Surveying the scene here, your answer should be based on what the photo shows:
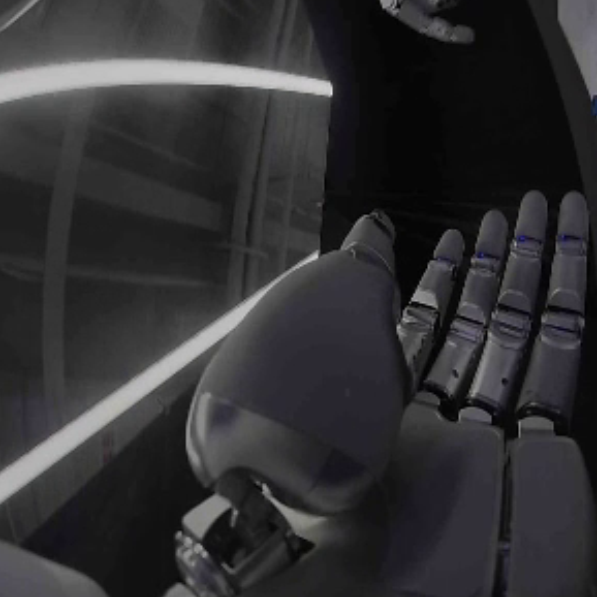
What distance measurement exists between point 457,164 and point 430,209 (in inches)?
7.71

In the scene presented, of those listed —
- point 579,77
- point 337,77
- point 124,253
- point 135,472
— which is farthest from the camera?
point 124,253

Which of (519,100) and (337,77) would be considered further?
(337,77)

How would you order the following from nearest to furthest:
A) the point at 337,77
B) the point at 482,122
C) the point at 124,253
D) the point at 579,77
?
the point at 579,77 → the point at 482,122 → the point at 337,77 → the point at 124,253

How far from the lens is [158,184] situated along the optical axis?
1.979 meters

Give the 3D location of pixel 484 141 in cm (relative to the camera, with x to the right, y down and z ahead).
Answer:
(73.9, -49.1, 89.5)

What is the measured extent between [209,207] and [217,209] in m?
0.086

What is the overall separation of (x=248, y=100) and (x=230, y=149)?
1.559 feet

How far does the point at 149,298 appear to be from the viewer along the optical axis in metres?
2.091

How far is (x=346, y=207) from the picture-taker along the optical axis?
1.350 metres

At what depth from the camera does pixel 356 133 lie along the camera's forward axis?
1.329 metres

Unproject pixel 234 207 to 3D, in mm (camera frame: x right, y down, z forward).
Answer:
(-596, -642, 2525)

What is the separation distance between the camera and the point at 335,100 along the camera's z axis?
4.509 ft

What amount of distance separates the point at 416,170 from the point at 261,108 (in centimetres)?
202.1

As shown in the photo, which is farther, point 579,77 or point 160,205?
point 160,205

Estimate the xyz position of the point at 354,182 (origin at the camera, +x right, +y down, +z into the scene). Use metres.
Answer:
(0.270, -0.456, 1.333)

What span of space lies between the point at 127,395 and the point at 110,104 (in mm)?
1531

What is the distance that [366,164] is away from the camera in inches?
50.62

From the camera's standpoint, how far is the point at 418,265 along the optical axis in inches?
40.28

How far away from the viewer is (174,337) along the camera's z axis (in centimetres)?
226.1

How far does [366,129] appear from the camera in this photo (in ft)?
4.210

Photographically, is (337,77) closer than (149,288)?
Yes

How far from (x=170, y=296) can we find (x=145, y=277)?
24.8 centimetres
